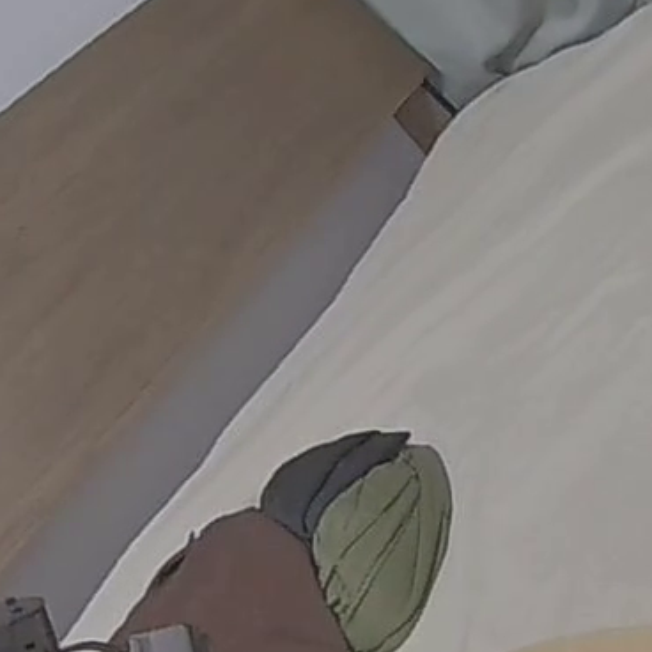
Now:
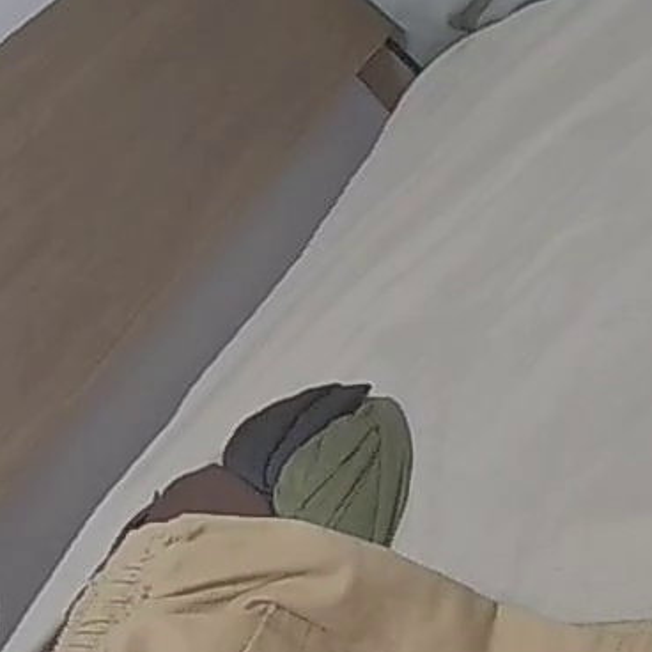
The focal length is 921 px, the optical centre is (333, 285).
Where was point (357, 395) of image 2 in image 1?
[396, 443]
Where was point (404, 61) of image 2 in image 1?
[441, 103]
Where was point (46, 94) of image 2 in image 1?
[87, 132]
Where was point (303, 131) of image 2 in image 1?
[340, 172]
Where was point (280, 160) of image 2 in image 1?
[317, 200]
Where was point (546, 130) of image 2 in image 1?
[585, 178]
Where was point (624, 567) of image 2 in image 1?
out of view
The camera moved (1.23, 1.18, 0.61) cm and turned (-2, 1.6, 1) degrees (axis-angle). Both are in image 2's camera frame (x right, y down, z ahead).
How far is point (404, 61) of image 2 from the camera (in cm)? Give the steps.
Match in image 1: (441, 103)
Lens distortion: small
Corrected for the turn = (441, 103) rotated by (2, -1.6, -1) degrees = (412, 68)
Shift in x = 412 − 404 = 8 px, too small to triangulate
Estimated depth ≈ 153.2 cm
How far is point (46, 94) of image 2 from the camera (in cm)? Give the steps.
Match in image 1: (87, 132)
Lens distortion: too large to triangulate
Estimated depth ≈ 118.8 cm
